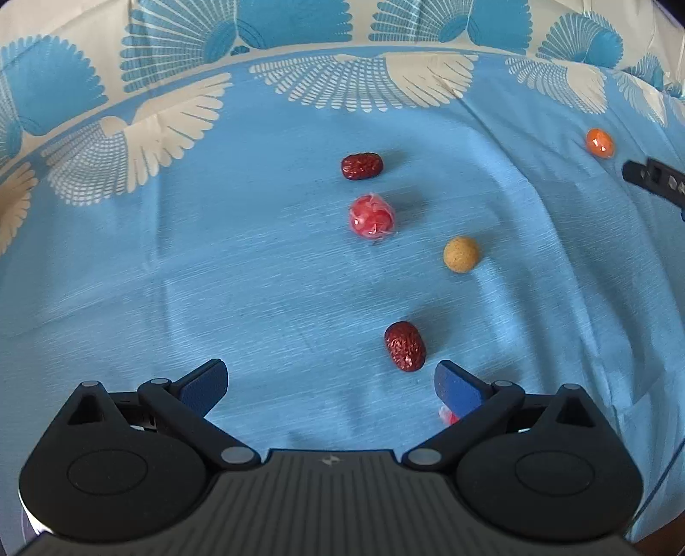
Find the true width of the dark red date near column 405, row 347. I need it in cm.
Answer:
Something like 2.2cm.
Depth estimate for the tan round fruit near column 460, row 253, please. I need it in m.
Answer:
It's about 0.201m away.
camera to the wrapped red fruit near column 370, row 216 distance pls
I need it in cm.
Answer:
20.3cm or so.
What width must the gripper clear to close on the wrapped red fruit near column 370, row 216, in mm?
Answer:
Around 30mm, I'd say.
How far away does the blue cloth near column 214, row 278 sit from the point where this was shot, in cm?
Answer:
Around 21.7cm.
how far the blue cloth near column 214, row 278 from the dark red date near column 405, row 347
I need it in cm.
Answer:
13.8cm or so.
